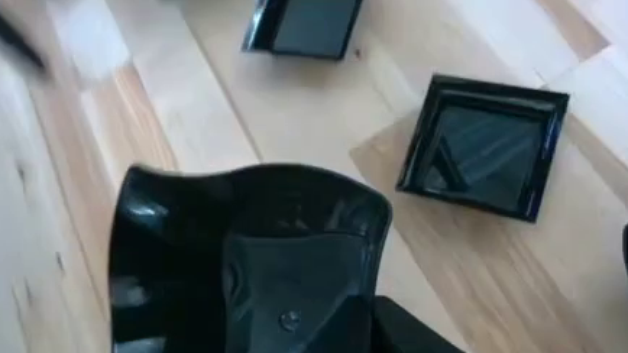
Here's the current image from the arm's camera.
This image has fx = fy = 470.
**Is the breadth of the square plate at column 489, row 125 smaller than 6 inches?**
yep

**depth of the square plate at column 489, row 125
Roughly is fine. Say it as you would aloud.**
nine inches

